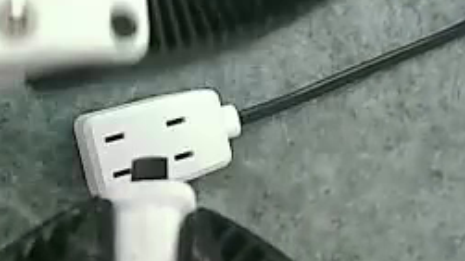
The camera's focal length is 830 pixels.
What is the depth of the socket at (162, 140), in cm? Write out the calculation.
Actual size ~ 5.8 cm
Edges: (82, 161), (239, 122)
Size in pixels = sqrt((239 - 82)**2 + (161 - 122)**2) = 162 px
Depth = focal length * actual size / size in pixels = 830 * 5.8 / 162 = 29.7 cm
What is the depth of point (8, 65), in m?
0.10
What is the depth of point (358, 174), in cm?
32.5
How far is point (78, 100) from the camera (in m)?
0.29
